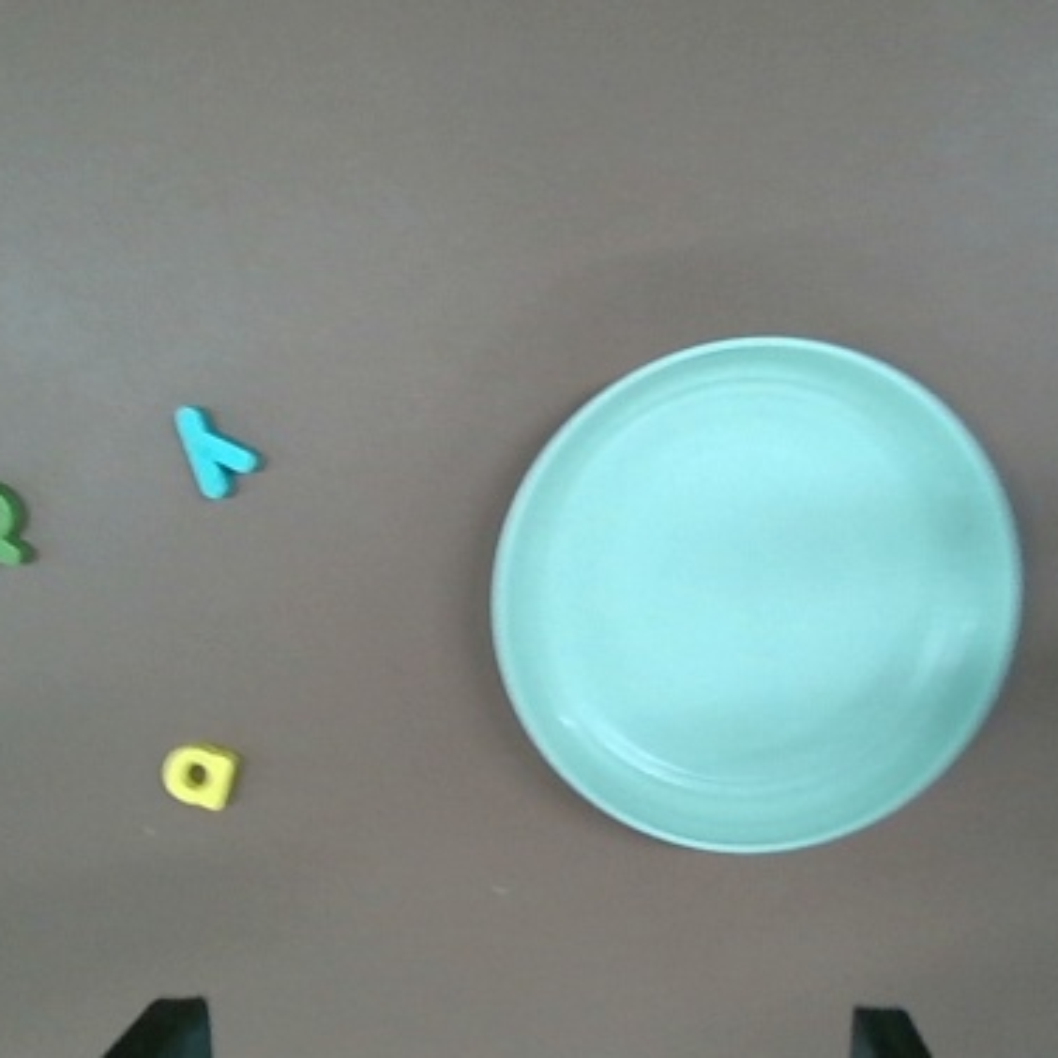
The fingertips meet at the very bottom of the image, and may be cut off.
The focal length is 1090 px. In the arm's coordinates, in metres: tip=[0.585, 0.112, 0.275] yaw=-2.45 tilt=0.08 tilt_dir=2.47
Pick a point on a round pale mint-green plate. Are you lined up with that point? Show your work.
Round pale mint-green plate: at (758, 575)
Going straight down, the gripper lands at: (566, 655)
Error right in the picture ≈ 0.076 m
Error up in the picture ≈ 0.031 m
Picture right, in the arm's axes = (cos(yaw), sin(yaw)) = (cos(-2.45), sin(-2.45)) = (-0.770, -0.638)
Picture up, in the arm's axes = (-sin(yaw), cos(yaw)) = (0.638, -0.770)
Move = error right * picture right + error up * picture up = 0.076 * (-0.770, -0.638) + 0.031 * (0.638, -0.770) = (-0.039, -0.072) m
New position = tip + move = (0.585, 0.112) + (-0.039, -0.072) = (0.546, 0.040) m
Distance to move = sqrt((-0.039)^2 + (-0.072)^2) = 0.082 m
Lined up (within 0.02 m)? 0.082 >= 0.02, so no
